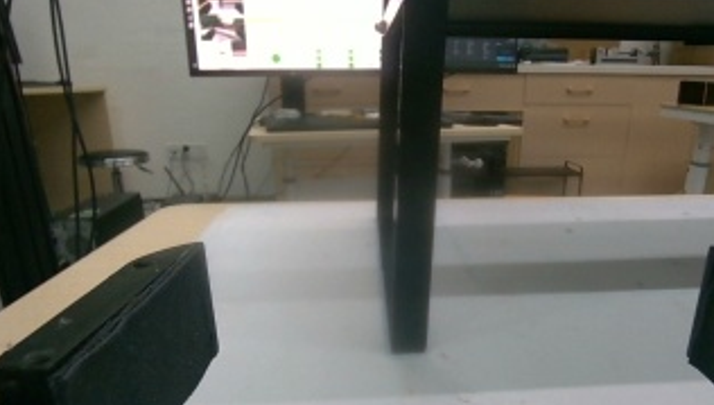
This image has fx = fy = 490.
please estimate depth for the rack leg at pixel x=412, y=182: 0.36 metres
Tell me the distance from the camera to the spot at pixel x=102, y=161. 2.36 metres
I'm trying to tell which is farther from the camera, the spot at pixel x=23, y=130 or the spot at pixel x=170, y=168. the spot at pixel x=170, y=168
